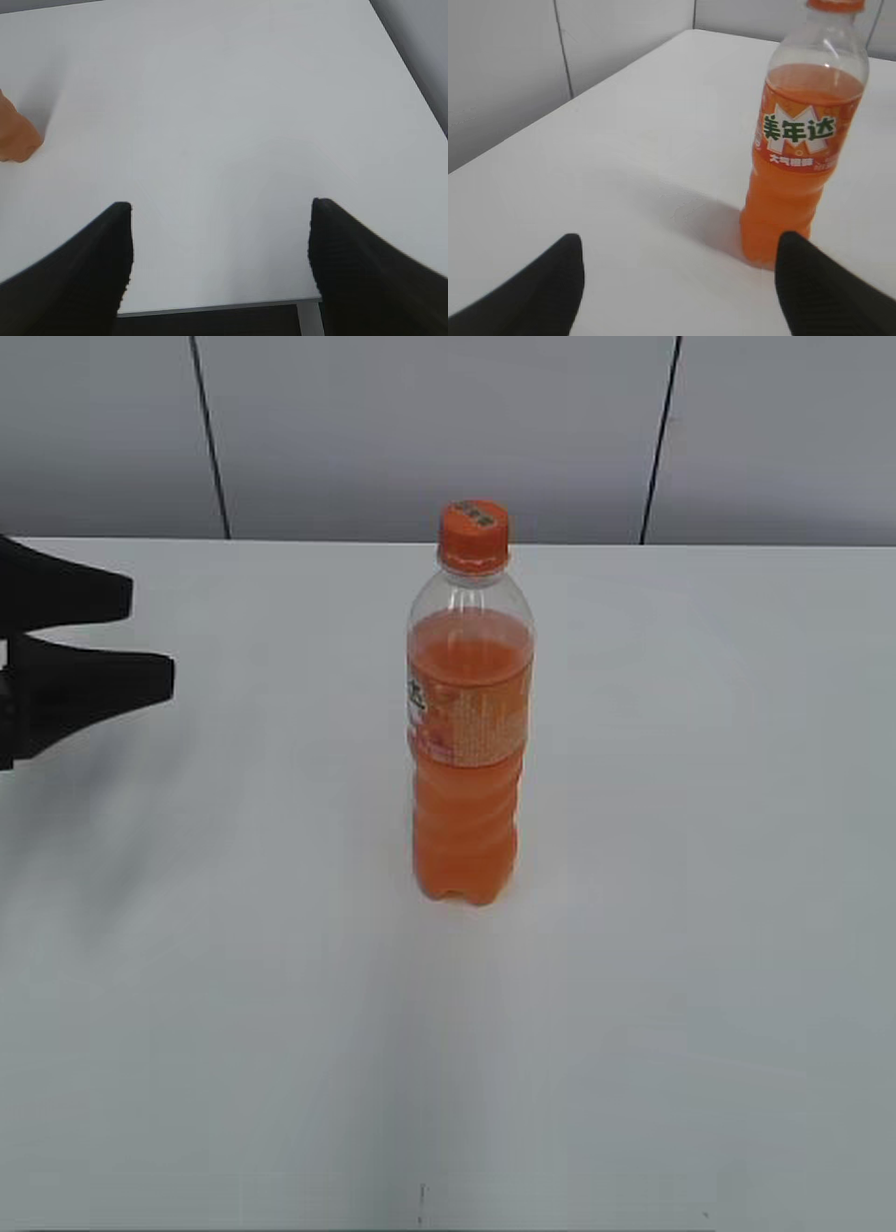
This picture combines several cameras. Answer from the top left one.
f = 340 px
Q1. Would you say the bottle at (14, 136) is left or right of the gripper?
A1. Left

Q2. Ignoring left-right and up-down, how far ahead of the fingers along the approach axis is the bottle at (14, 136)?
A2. Roughly 31.5 centimeters

